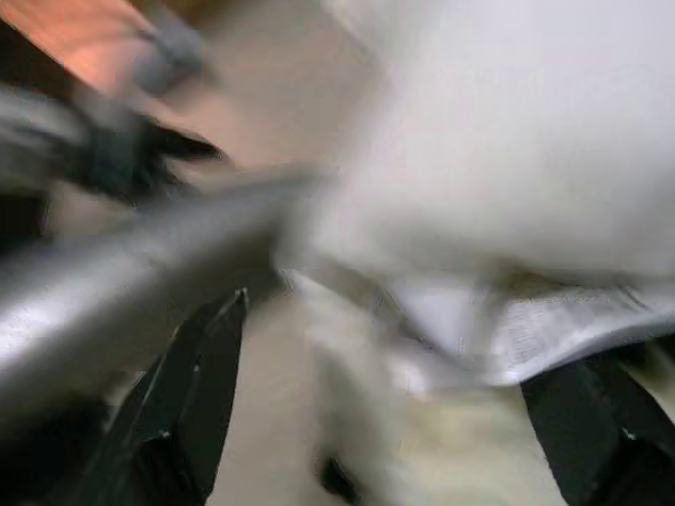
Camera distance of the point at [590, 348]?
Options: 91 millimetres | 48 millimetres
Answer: 91 millimetres
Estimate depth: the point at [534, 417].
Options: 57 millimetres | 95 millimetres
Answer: 95 millimetres
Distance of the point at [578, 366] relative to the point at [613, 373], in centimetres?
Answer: 0.6 centimetres.
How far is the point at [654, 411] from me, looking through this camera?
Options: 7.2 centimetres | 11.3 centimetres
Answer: 7.2 centimetres
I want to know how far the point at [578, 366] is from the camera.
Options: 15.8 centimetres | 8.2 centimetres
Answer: 8.2 centimetres
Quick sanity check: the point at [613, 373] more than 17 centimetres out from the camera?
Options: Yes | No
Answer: No
